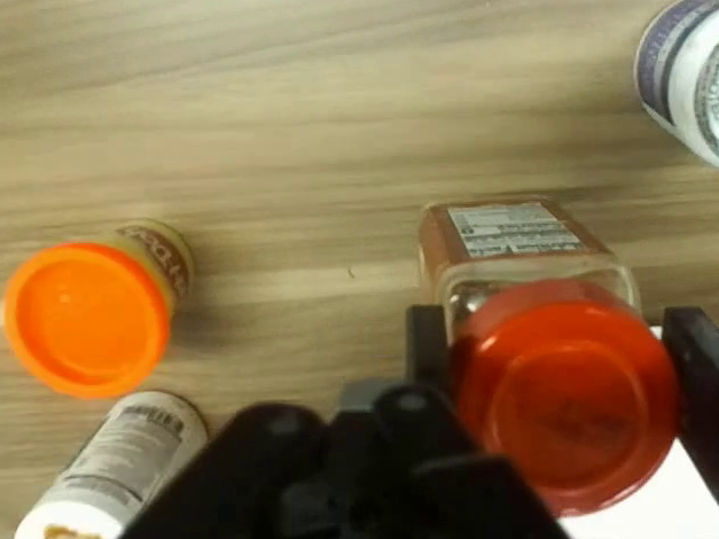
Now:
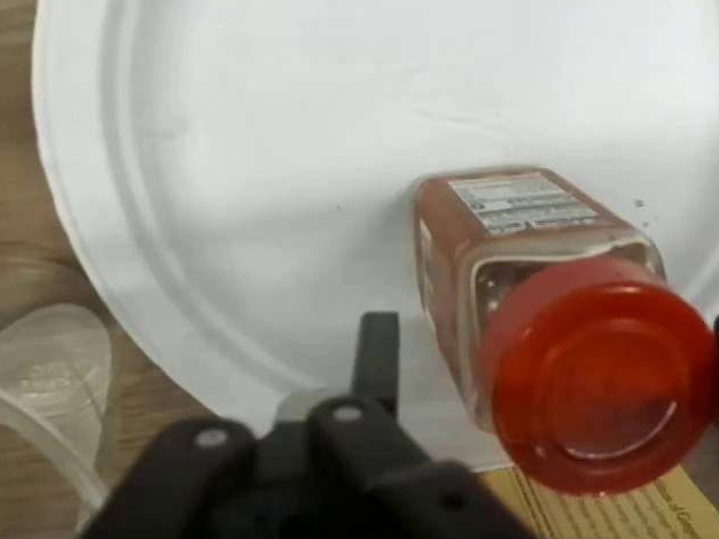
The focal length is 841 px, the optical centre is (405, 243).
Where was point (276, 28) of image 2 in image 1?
hidden
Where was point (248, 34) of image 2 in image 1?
hidden
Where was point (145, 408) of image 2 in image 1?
out of view
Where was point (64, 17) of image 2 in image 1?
hidden
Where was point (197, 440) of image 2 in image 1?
on the gripper
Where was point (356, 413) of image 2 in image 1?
on the gripper
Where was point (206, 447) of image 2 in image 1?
on the gripper
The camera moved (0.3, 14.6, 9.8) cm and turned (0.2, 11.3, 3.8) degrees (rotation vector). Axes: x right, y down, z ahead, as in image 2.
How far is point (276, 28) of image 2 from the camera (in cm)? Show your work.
In image 1: hidden, so can't triangulate
Depth ≈ 22.8 cm
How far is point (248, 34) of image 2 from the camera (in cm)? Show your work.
In image 1: hidden, so can't triangulate
Depth ≈ 22.7 cm
